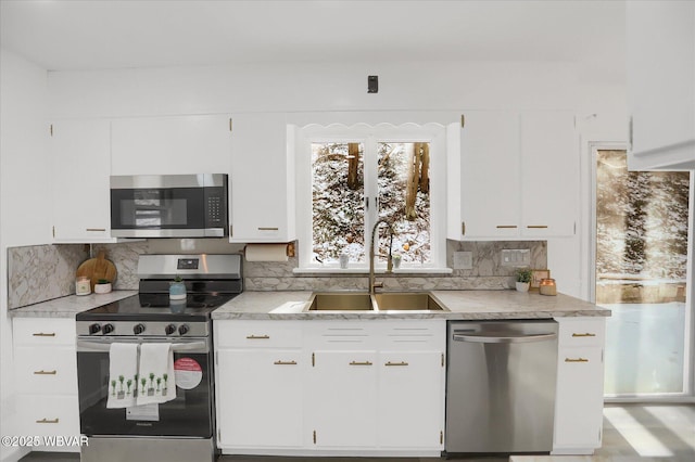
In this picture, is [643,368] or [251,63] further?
[643,368]

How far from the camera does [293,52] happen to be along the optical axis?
94.3 inches

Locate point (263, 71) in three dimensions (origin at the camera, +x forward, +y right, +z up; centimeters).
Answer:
(254, -57, 108)

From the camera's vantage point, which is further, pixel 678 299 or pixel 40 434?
pixel 678 299

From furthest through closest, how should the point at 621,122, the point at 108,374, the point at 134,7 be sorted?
the point at 621,122 → the point at 108,374 → the point at 134,7

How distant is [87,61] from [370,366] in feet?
8.81

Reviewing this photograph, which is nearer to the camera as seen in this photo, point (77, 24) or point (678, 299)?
point (77, 24)

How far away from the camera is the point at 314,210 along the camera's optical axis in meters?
3.03

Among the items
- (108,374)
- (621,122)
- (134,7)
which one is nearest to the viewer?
(134,7)

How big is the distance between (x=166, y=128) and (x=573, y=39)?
8.66 ft

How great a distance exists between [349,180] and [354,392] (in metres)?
1.56

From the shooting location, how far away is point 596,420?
227 cm

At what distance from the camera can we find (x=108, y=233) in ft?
8.63

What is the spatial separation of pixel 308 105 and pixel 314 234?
1008 millimetres

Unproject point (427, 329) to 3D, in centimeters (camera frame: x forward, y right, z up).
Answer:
(224, 48, -59)

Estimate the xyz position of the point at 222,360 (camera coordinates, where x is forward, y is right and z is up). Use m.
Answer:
(2.27, -0.75, -0.78)

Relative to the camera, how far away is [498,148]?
99.0 inches

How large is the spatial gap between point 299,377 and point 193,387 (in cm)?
61

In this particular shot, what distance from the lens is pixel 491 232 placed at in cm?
254

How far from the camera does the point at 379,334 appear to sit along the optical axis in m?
2.25

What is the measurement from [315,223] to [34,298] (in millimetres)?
1963

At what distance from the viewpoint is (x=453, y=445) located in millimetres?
2246

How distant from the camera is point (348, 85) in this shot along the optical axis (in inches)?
99.5
